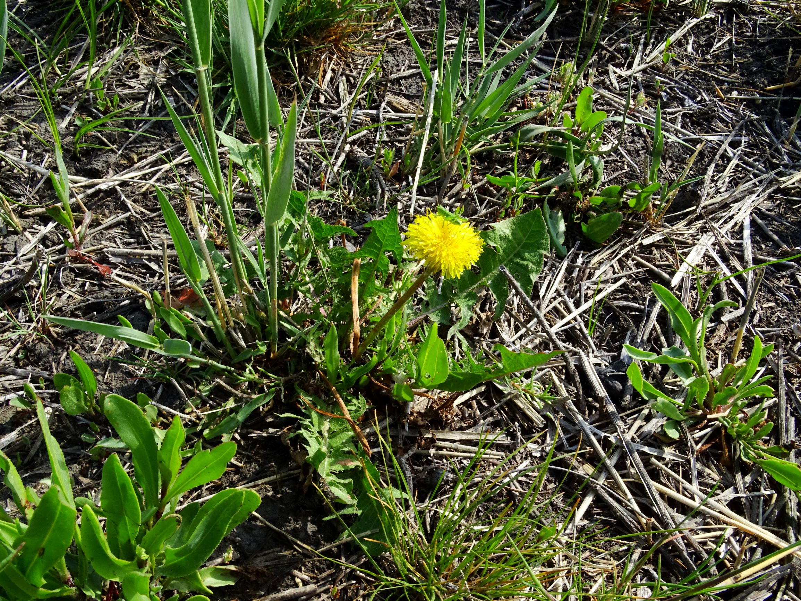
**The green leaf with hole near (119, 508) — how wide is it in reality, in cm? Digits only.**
1.5

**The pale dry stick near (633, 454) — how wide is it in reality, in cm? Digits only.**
0.4

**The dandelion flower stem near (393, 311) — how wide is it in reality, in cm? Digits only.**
0.4

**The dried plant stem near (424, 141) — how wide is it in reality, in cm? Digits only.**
0.2

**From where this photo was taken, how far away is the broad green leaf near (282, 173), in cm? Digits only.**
31.2

